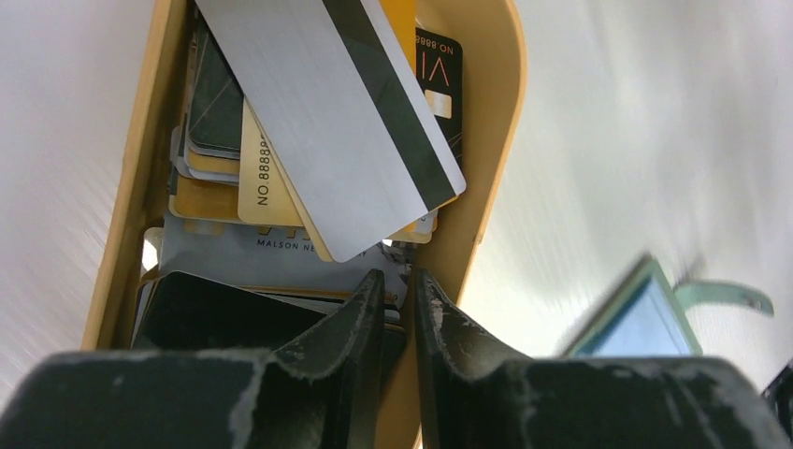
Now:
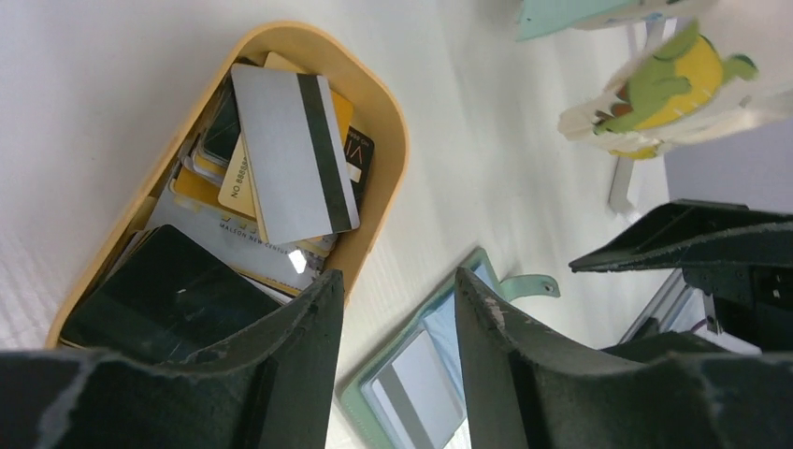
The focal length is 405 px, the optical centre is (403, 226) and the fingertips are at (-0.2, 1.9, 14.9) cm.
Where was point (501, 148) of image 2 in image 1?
[684, 96]
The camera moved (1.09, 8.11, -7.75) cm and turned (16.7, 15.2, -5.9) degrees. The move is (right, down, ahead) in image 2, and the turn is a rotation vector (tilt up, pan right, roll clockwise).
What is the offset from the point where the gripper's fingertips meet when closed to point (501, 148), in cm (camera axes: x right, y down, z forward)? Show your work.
Match in image 1: (684, 96)
Lens distortion: small
Without the rotation = (684, 96) rotated by (-16.7, -15.2, 5.9) degrees = (544, 246)
Shift in y = 246 − 148 = 98 px
Pixels from centre = 246 − 226 = 20 px
Depth = (focal length × move down − pixels from centre × move ahead) / shift = (405 × 8.11 − 20 × (-7.75)) / 98 = (3284.55 − (-155)) / 98 = 3439.55 / 98 = 35.1 cm
Right of the camera = (x − centre x) × depth / focal length = (501 − 403) × 35.1 / 405 = 8.5 cm
Down from the camera = (y − centre y) × depth / focal length = (148 − 226) × 35.1 / 405 = -6.8 cm
From the fingertips = (right, down, depth) − fingertips = (8.5, -6.8, 35.1) − (-0.2, 1.9, 14.9) = (8.7, -8.7, 20.2) cm
Is that point where the fingertips would close? no
